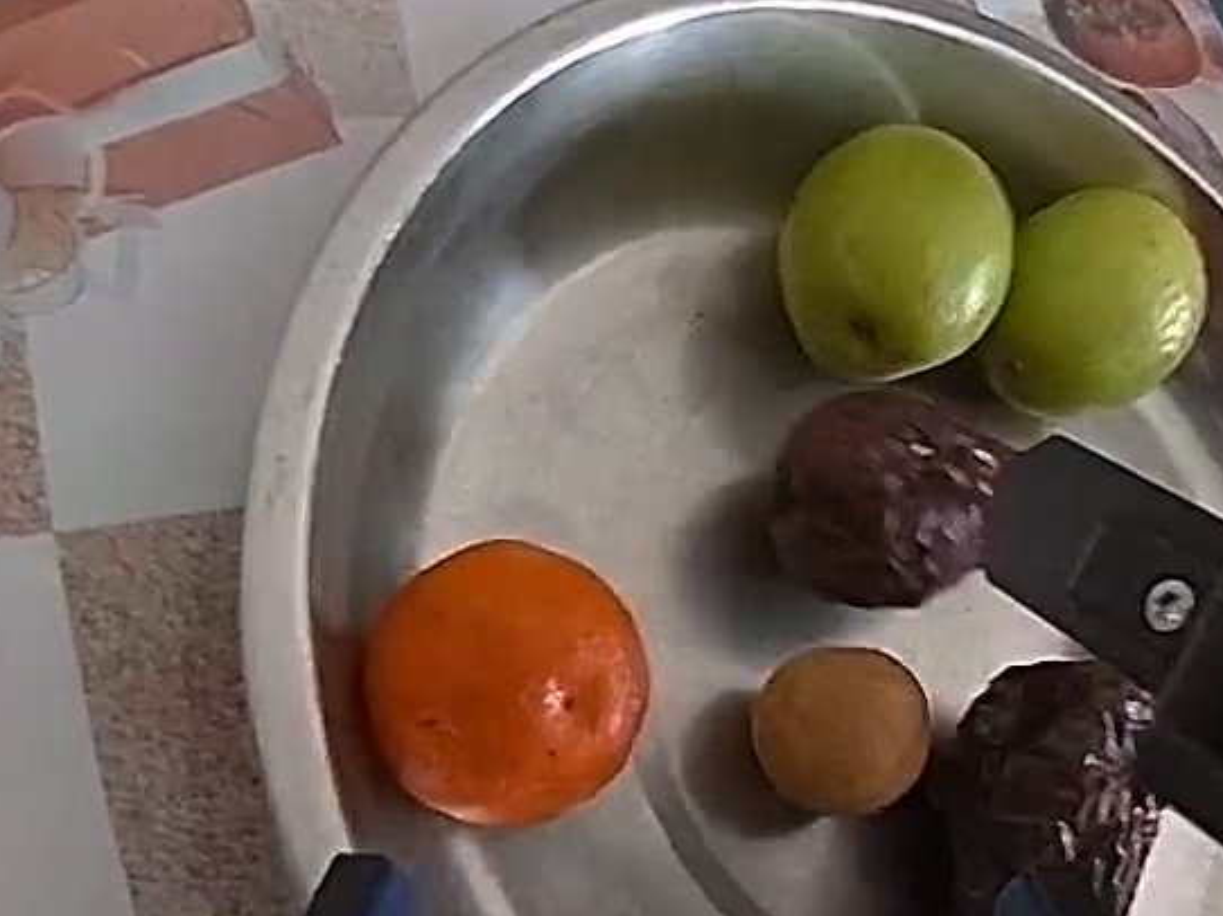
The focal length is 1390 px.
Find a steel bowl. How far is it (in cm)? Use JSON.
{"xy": [535, 332], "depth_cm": 21.0}
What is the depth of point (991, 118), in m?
0.25
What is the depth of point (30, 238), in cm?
18.0
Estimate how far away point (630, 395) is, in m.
0.22
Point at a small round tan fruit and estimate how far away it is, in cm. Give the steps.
Position in the image: (838, 720)
Edges: (750, 730), (930, 730)
Size in pixels = 930 - 750 = 180 px
Physical size ≈ 2.6 cm
Distance from the camera = focal length × physical size / size in pixels = 1390 × 2.6 / 180 = 20.1 cm
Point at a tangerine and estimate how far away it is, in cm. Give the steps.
Position in the image: (511, 680)
Edges: (506, 540), (506, 824)
Size in pixels = 824 - 540 = 284 px
Physical size ≈ 3.5 cm
Distance from the camera = focal length × physical size / size in pixels = 1390 × 3.5 / 284 = 17.1 cm
